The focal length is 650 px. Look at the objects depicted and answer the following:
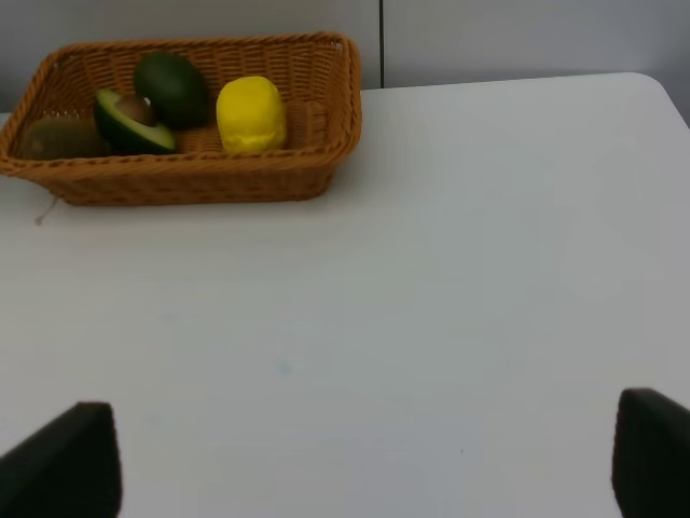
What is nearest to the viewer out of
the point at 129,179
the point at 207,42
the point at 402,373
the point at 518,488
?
the point at 518,488

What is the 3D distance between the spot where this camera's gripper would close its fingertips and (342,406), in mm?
306

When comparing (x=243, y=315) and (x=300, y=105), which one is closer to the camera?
(x=243, y=315)

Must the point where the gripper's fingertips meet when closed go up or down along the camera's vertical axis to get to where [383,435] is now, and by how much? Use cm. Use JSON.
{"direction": "down", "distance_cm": 7.5}

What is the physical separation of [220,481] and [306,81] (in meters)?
0.407

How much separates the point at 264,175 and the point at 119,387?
19.2 cm

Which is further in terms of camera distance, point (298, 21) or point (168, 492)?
point (298, 21)

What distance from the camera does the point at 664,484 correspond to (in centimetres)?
10.2

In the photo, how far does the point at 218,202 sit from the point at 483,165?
0.234 m

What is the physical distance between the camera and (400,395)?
422mm

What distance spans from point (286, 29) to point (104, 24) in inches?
7.06

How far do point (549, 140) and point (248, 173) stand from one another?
280mm

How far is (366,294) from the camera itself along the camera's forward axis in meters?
0.482

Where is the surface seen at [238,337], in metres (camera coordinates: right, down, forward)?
(-0.074, 0.052, 0.463)

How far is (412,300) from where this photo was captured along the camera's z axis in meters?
0.475

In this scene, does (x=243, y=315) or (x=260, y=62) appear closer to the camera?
(x=243, y=315)

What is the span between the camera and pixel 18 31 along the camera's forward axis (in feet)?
2.142

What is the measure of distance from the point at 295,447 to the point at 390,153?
0.298m

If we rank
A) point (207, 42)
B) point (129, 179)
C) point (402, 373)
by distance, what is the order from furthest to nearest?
point (207, 42), point (129, 179), point (402, 373)

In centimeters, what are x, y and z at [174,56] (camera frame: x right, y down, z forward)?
(-15.6, -19.1, 60.3)

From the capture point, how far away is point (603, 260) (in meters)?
0.490

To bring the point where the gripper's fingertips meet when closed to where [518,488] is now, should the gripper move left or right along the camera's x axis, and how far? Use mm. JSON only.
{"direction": "right", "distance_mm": 96}

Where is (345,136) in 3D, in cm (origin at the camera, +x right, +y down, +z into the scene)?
(0.2, -10.0, 51.0)

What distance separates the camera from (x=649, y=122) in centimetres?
60.3

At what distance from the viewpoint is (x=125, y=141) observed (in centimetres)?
56.2

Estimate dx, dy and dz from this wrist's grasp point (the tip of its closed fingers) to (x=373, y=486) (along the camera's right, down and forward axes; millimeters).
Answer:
(13, 99, 263)

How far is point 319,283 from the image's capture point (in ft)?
1.616
